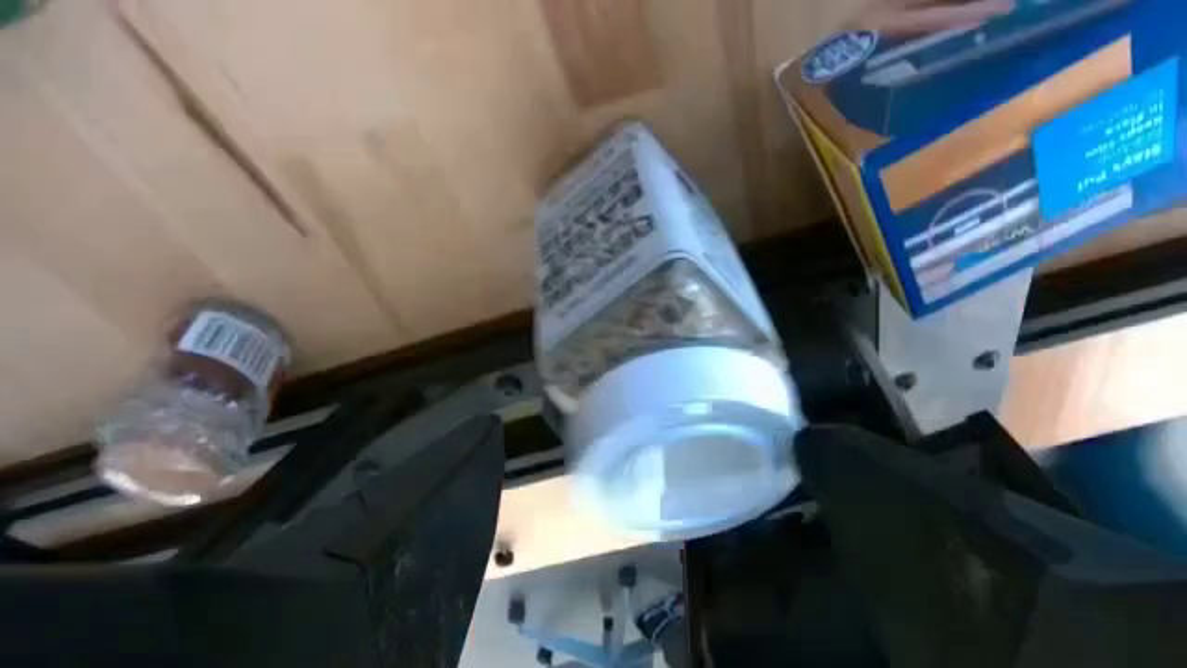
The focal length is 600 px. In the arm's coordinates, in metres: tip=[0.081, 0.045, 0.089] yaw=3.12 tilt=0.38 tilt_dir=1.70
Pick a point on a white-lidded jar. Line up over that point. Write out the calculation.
White-lidded jar: pixel (661, 362)
Going straight down, the gripper lands at: (663, 438)
Offset right in the image ~ 0.001 m
Offset up in the image ~ 0.012 m
Image right, in the arm's axes = (cos(yaw), sin(yaw)) = (cos(3.12), sin(3.12)) = (-1.000, 0.022)
Image up, in the arm's axes = (-sin(yaw), cos(yaw)) = (-0.022, -1.000)
Move = offset right * image right + offset up * image up = 0.001 * (-1.000, 0.022) + 0.012 * (-0.022, -1.000) = (-0.001, -0.012) m
New position = tip + move = (0.081, 0.045) + (-0.001, -0.012) = (0.080, 0.033) m
Length of the move = sqrt((-0.001)**2 + (-0.012)**2) = 0.012 m
Lined up before the move (within 0.02 m)? 0.012 < 0.02, so yes
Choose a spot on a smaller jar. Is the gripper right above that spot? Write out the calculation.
Smaller jar: pixel (186, 401)
Going straight down, the gripper lands at: (663, 438)
Offset right in the image ~ -0.132 m
Offset up in the image ~ -0.046 m, after correcting for the viewing angle (in raw pixels, the point is above the landing spot)
Image right, in the arm's axes = (cos(yaw), sin(yaw)) = (cos(3.12), sin(3.12)) = (-1.000, 0.022)
Image up, in the arm's axes = (-sin(yaw), cos(yaw)) = (-0.022, -1.000)
Move = offset right * image right + offset up * image up = -0.132 * (-1.000, 0.022) + (-0.046) * (-0.022, -1.000) = (0.133, 0.043) m
New position = tip + move = (0.081, 0.045) + (0.133, 0.043) = (0.214, 0.088) m
Length of the move = sqrt(0.133**2 + 0.043**2) = 0.140 m
Lined up (within 0.02 m)? 0.140 >= 0.02, so no
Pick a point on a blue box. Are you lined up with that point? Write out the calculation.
Blue box: pixel (982, 138)
Going straight down, the gripper lands at: (663, 438)
Offset right in the image ~ 0.072 m
Offset up in the image ~ 0.034 m
Image right, in the arm's axes = (cos(yaw), sin(yaw)) = (cos(3.12), sin(3.12)) = (-1.000, 0.022)
Image up, in the arm's axes = (-sin(yaw), cos(yaw)) = (-0.022, -1.000)
Move = offset right * image right + offset up * image up = 0.072 * (-1.000, 0.022) + 0.034 * (-0.022, -1.000) = (-0.073, -0.032) m
New position = tip + move = (0.081, 0.045) + (-0.073, -0.032) = (0.008, 0.013) m
Length of the move = sqrt((-0.073)**2 + (-0.032)**2) = 0.080 m
Lined up (within 0.02 m)? 0.080 >= 0.02, so no
